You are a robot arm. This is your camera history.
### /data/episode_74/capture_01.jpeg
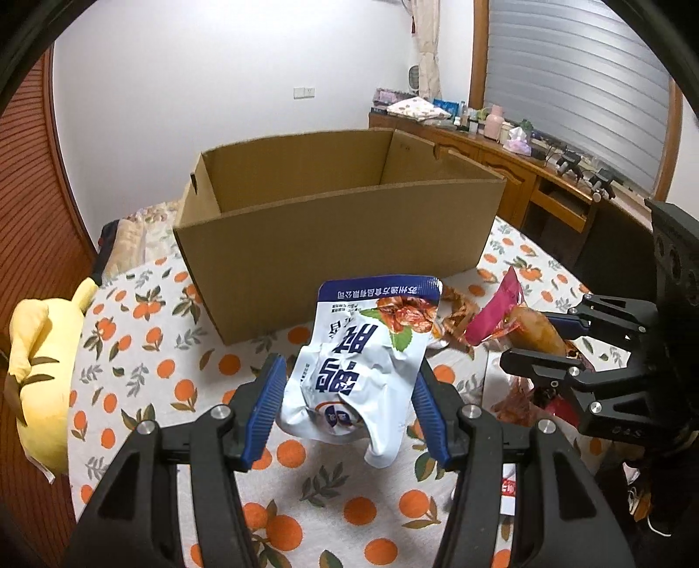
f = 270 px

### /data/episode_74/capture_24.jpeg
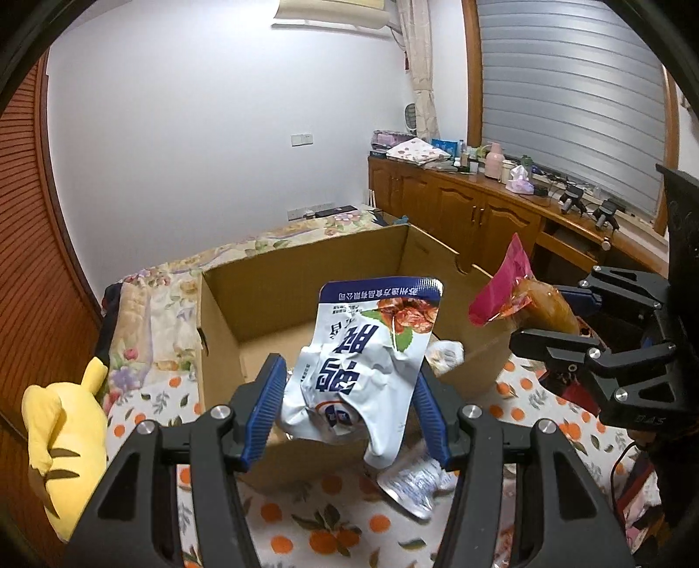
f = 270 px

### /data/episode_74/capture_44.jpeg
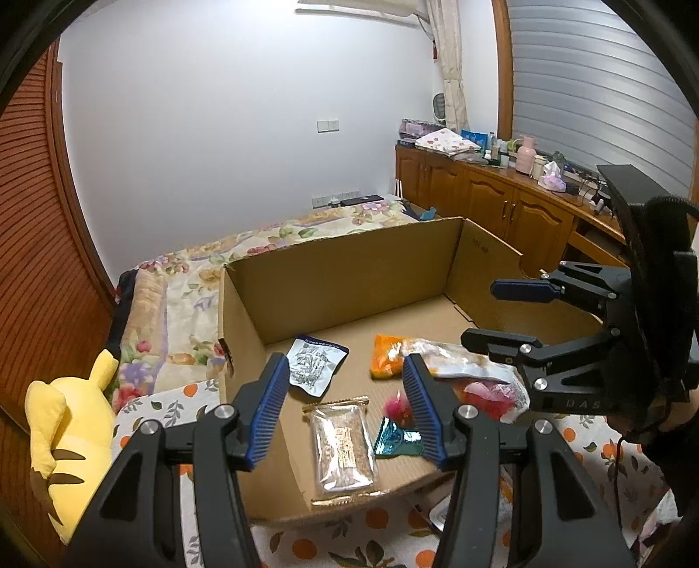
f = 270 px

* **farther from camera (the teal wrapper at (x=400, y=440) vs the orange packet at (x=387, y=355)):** orange packet
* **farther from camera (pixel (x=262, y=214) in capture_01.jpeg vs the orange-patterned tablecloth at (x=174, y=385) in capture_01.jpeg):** orange-patterned tablecloth at (x=174, y=385) in capture_01.jpeg
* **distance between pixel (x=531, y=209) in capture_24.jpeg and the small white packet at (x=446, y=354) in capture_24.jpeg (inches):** 46.2
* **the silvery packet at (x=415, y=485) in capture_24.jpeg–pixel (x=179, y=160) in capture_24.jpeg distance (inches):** 78.4
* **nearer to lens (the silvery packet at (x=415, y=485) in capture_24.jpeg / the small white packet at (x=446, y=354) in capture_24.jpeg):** silvery packet
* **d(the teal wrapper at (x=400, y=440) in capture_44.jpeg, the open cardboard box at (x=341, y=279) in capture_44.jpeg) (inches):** 7.3
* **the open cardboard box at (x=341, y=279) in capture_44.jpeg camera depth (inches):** 12.2
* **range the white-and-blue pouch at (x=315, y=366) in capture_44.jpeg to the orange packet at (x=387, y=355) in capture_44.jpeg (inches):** 3.1
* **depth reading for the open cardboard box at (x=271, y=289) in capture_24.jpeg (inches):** 13.6
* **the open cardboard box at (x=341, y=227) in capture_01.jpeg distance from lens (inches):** 7.3
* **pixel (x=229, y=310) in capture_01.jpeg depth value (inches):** 7.7
